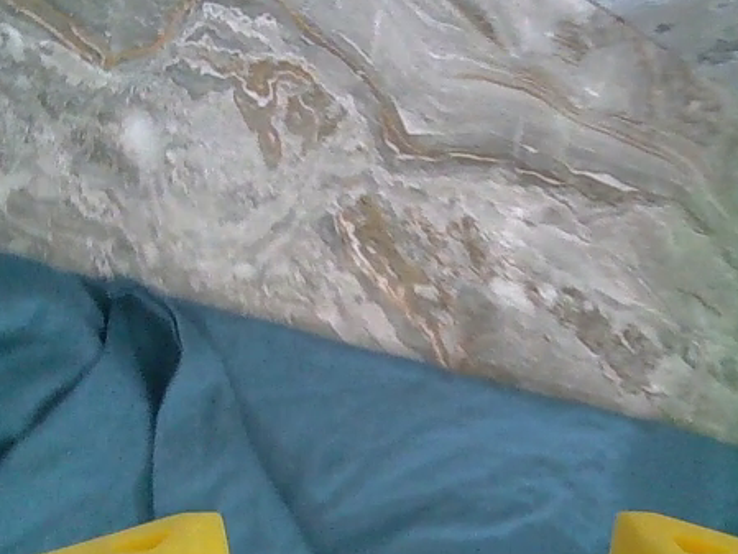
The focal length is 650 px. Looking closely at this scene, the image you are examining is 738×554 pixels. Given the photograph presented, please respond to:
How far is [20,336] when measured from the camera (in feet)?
0.751

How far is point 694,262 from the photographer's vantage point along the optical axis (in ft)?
1.566

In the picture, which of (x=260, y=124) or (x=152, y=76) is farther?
(x=260, y=124)

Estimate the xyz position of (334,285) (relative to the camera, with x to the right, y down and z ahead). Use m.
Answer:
(-0.016, 0.004, 0.316)

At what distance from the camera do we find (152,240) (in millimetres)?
271

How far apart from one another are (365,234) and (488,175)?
0.295 ft

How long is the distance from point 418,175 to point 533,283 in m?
0.104

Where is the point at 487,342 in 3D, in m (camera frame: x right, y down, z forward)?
(0.068, 0.038, 0.368)

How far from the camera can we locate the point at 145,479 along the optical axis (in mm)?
258

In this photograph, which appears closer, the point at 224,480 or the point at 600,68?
the point at 224,480

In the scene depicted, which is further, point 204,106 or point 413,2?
point 413,2

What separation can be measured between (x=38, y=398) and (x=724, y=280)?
486 millimetres

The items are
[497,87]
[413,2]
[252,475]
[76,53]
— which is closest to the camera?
[76,53]

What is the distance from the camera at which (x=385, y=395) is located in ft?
1.082

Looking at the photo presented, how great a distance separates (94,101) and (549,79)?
26.0 centimetres

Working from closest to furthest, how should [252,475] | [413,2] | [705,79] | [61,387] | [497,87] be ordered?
[61,387]
[252,475]
[413,2]
[497,87]
[705,79]

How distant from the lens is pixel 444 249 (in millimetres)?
351

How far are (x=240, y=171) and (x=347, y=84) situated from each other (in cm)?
7.2

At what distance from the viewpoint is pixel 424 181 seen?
1.129ft

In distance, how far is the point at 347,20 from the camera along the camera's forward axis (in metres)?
0.319

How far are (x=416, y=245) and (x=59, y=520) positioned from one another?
20.3cm

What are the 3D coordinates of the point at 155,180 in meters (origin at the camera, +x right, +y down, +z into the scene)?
(-0.087, -0.040, 0.272)

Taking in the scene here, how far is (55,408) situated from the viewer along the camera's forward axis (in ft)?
0.761
